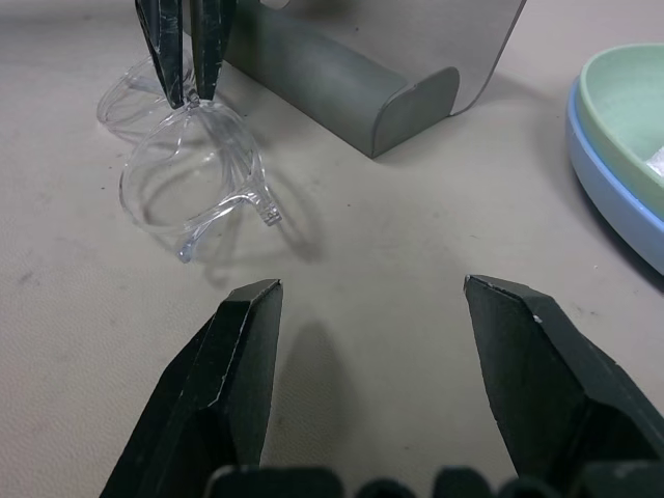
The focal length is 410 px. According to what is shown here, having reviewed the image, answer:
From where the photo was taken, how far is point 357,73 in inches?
6.00

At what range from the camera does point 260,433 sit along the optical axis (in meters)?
0.081

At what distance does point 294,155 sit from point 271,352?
9.8 centimetres

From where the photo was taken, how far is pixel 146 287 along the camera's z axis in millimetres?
125

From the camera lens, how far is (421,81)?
0.152 meters

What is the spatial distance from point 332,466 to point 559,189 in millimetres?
145

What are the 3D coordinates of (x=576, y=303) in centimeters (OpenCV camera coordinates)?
(8.4, 1.8, 13.5)

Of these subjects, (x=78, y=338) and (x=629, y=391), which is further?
(x=78, y=338)

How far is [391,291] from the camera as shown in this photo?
0.433ft

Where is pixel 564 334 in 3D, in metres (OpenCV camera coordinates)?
(0.041, 0.014, 0.069)

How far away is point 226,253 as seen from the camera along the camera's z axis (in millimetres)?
136

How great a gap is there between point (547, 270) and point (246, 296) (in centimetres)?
11.0

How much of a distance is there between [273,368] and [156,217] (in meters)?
0.078

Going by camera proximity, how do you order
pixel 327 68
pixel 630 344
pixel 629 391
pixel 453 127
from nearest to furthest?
pixel 629 391, pixel 630 344, pixel 327 68, pixel 453 127

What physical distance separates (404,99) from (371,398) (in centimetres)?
10.5

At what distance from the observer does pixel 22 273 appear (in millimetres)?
124

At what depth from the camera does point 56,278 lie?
4.88 inches

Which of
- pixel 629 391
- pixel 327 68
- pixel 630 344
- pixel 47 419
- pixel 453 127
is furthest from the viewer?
pixel 453 127

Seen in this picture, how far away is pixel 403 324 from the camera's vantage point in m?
0.125

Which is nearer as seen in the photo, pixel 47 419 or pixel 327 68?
pixel 47 419

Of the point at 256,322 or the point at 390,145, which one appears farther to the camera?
the point at 390,145

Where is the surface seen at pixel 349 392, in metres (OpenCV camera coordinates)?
(0.006, 0.038, 0.110)

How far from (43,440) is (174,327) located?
0.039 meters
